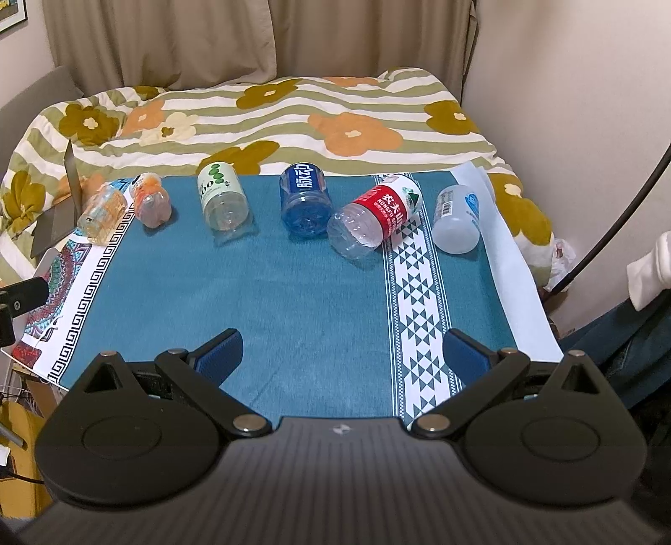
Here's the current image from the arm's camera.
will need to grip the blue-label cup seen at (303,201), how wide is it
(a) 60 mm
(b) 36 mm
(a) 60 mm
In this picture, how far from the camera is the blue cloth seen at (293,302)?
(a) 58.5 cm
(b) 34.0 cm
(b) 34.0 cm
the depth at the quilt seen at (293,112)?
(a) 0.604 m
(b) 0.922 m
(b) 0.922 m
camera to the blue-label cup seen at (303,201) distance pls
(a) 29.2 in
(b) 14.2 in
(b) 14.2 in
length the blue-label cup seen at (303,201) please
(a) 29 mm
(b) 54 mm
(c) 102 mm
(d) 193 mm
(c) 102 mm
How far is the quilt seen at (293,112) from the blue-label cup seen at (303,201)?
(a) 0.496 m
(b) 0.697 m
(b) 0.697 m
